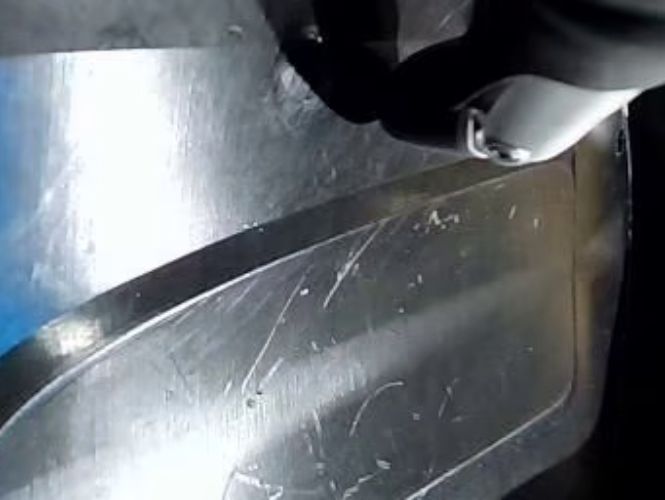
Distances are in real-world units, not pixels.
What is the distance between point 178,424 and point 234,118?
5.5 centimetres

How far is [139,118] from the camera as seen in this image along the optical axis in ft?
0.29

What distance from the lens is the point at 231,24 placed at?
3.86 inches

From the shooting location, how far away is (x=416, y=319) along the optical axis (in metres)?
0.18

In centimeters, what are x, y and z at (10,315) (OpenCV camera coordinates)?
(-4.4, 0.9, 7.6)

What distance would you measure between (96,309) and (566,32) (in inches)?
2.90

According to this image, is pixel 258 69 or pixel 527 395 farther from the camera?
pixel 527 395

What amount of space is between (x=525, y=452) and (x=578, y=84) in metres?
0.17

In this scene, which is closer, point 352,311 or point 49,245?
point 49,245

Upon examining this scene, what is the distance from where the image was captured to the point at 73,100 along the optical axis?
0.272 feet

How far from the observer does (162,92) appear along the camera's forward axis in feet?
0.30

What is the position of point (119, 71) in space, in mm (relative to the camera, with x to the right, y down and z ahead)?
(-34, -28, 87)

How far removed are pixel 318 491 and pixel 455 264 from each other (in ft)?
0.27

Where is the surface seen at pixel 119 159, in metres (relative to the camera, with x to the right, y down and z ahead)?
(-0.033, -0.014, 0.088)

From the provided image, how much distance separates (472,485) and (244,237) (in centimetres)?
12.8

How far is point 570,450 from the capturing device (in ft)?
0.84

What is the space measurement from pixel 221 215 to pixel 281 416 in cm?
4.7

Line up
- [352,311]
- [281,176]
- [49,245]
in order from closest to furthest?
[49,245]
[281,176]
[352,311]

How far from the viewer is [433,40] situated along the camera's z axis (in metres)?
0.11

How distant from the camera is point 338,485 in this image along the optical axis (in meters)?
0.14

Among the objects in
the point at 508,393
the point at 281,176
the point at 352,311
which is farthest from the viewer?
the point at 508,393

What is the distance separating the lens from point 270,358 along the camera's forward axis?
0.12 meters

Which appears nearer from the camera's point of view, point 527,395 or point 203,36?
point 203,36
